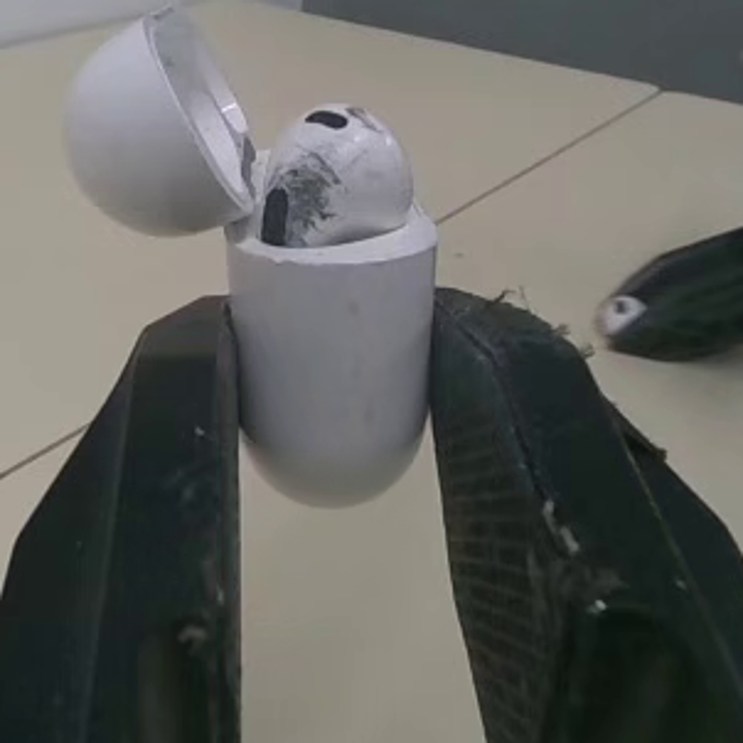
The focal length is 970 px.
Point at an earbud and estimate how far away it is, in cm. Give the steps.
Pixel: (340, 185)
Edge pixels: (266, 175), (409, 175)
Apparent span = 409 − 266 = 143 px
True span ≈ 1.3 cm
Distance = focal length × true span ÷ apparent span = 970 × 1.3 ÷ 143 = 8.8 cm
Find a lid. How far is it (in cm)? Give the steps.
Pixel: (161, 148)
Edge pixels: (107, 42), (201, 229)
Apparent span = √((201 − 107)² + (229 − 42)²) = 209 px
True span ≈ 1.9 cm
Distance = focal length × true span ÷ apparent span = 970 × 1.9 ÷ 209 = 8.8 cm
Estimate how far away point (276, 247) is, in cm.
8.5
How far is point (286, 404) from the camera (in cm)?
8.7
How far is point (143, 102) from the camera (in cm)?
8.2
